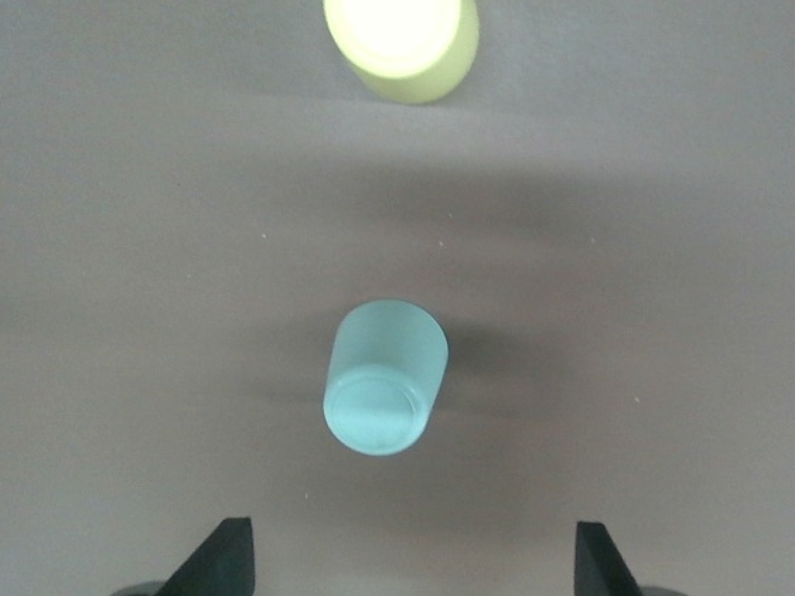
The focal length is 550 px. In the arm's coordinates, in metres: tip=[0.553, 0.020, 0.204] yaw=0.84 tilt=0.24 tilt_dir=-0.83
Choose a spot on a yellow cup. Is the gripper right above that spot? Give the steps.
Yellow cup: at (402, 41)
Spot straight below the gripper: (443, 313)
Offset right in the picture ≈ -0.010 m
Offset up in the picture ≈ 0.148 m
Picture right, in the arm's axes = (cos(yaw), sin(yaw)) = (cos(0.84), sin(0.84)) = (0.667, 0.745)
Picture up, in the arm's axes = (-sin(yaw), cos(yaw)) = (-0.745, 0.667)
Move = offset right * picture right + offset up * picture up = -0.010 * (0.667, 0.745) + 0.148 * (-0.745, 0.667) = (-0.117, 0.091) m
Target = tip + move = (0.553, 0.020) + (-0.117, 0.091) = (0.436, 0.111) m
Length of the move = sqrt((-0.117)^2 + 0.091^2) = 0.148 m
Lined up (within 0.02 m)? 0.148 >= 0.02, so no
